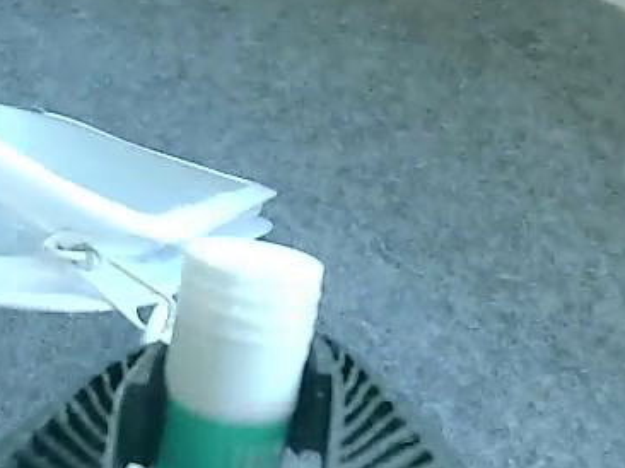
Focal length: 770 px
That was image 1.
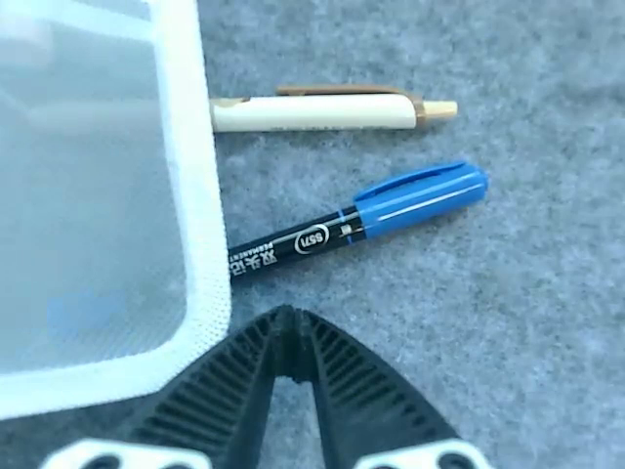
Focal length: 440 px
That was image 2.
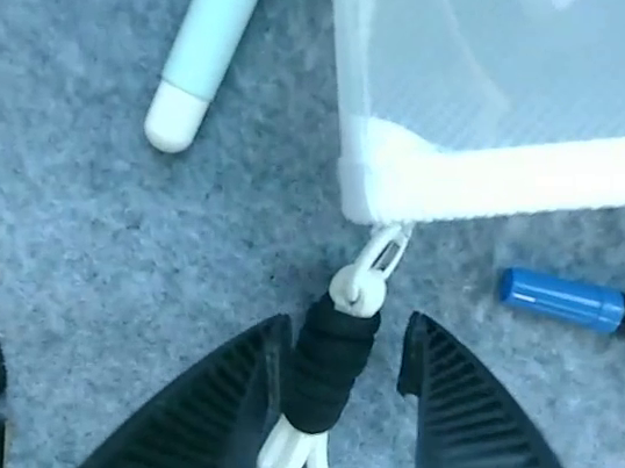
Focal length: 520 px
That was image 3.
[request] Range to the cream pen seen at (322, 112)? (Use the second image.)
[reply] about 14.2 cm
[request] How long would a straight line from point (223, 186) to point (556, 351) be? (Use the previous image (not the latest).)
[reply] about 11.7 cm
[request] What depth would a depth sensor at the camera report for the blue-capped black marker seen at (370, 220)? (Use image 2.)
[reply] about 13.3 cm
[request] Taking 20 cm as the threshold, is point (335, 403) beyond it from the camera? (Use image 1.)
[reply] no
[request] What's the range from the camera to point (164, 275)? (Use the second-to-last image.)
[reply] about 13.5 cm
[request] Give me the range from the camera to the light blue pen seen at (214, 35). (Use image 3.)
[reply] about 11.4 cm
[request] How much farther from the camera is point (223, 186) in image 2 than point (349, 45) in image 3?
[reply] 2.9 cm
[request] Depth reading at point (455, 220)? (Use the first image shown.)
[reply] about 37.0 cm
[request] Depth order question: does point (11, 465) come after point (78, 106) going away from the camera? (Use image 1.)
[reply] no
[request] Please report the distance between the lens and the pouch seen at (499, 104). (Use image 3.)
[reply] about 11.8 cm
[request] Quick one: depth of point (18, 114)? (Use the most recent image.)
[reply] about 13.1 cm
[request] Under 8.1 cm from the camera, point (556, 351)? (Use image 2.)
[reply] no
